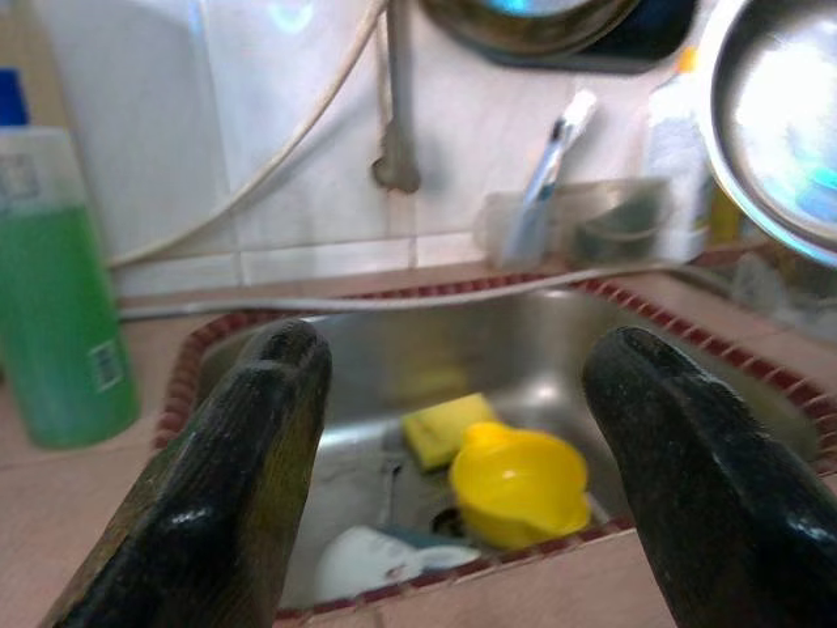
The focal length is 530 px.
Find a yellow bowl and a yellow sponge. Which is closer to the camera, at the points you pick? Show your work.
Yellow bowl: pixel (518, 480), depth ≈ 45.1 cm
Yellow sponge: pixel (434, 431), depth ≈ 53.9 cm
Compare the depths: 45.1 < 53.9
Answer: yellow bowl
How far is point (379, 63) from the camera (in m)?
0.512
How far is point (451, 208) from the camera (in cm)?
60.3
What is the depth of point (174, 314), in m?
0.481
